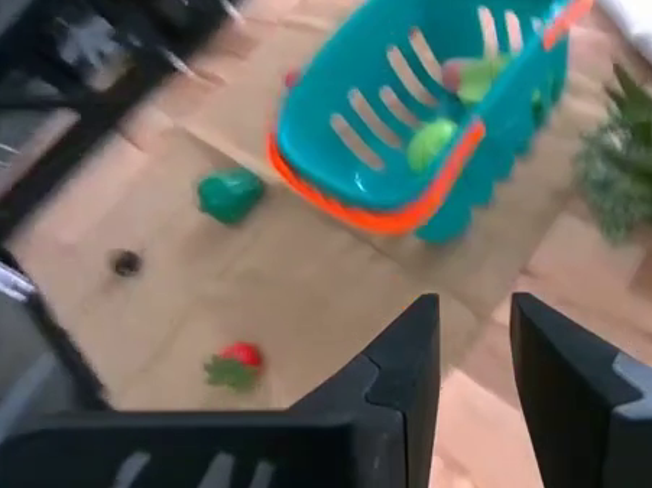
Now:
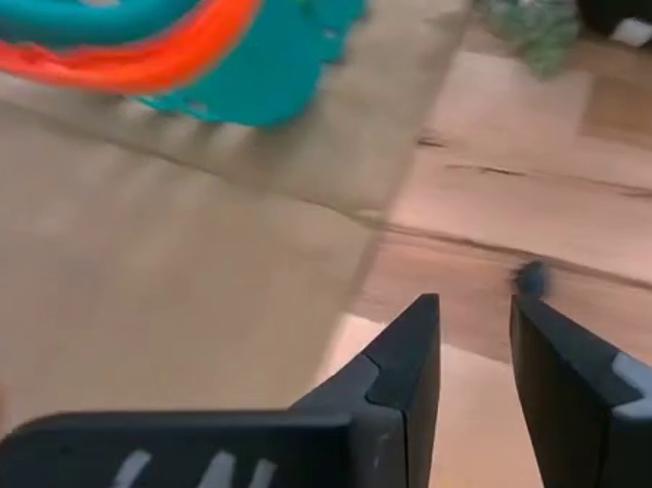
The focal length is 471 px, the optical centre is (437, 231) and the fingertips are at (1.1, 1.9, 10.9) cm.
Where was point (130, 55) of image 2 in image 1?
[379, 217]
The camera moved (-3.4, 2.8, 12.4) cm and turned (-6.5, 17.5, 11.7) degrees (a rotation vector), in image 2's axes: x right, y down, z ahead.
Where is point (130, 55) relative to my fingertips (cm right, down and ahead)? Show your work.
Match in image 1: (379, 217)
Lens distortion: small
Corrected for the turn = (379, 217) rotated by (6.5, -17.5, -11.7) degrees = (214, 188)
Shift in y = 188 − 55 = 133 px
Pixels from centre = 188 − 231 = -43 px
Depth = (focal length × move down − pixels from centre × move ahead) / shift = (471 × 2.8 − (-43) × 12.4) / 133 = (1318.8 − (-533.2)) / 133 = 1852 / 133 = 13.9 cm
Right of the camera ≈ -9.2 cm
Down from the camera ≈ -5.3 cm
Offset = (right, down, depth) − fingertips = (-9.2, -5.3, 13.9) − (1.1, 1.9, 10.9) = (-10.3, -7.2, 3.0) cm
Is that point where the fingertips would close? no
